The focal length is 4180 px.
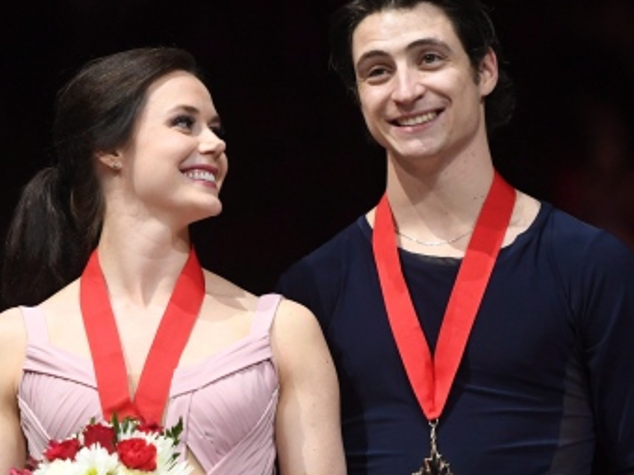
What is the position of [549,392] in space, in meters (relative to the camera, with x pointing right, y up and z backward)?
(0.50, -0.33, -8.95)

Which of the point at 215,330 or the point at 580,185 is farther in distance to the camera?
the point at 580,185

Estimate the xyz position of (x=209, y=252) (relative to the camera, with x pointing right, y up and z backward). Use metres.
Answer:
(-0.40, -0.06, -15.73)

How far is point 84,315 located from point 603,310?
1118 mm

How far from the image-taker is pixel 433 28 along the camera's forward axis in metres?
9.11

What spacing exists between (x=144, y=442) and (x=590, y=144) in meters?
7.67

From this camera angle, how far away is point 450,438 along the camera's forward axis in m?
8.87

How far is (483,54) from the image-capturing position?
931 cm

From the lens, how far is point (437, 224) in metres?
9.26

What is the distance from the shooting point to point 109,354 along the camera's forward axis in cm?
849

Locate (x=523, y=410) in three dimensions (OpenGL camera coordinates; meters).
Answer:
(0.44, -0.37, -8.90)

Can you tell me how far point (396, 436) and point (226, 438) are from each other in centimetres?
57

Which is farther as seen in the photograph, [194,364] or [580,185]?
[580,185]

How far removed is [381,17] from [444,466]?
105 centimetres

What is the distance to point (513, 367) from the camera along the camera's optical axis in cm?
891

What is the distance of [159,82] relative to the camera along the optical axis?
29.2 feet

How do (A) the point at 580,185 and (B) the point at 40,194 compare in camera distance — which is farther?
(A) the point at 580,185

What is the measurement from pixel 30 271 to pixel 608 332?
1.31m

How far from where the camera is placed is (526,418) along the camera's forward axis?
29.2ft

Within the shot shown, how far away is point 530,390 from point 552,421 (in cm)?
8

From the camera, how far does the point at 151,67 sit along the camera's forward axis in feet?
29.2
